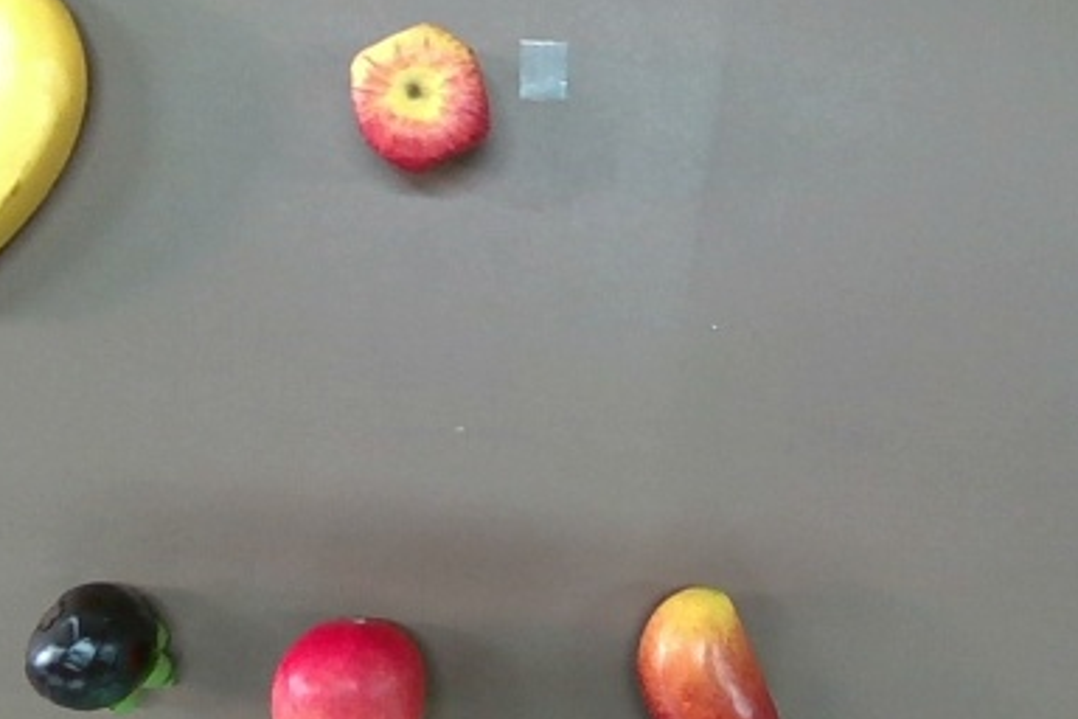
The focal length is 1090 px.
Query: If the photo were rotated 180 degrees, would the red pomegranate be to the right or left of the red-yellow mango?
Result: right
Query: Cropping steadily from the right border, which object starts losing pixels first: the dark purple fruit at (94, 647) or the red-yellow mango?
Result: the red-yellow mango
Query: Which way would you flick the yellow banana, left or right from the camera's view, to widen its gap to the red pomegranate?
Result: left
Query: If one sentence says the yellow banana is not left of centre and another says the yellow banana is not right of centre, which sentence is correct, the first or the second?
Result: the second
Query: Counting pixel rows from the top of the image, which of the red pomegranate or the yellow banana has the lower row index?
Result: the yellow banana
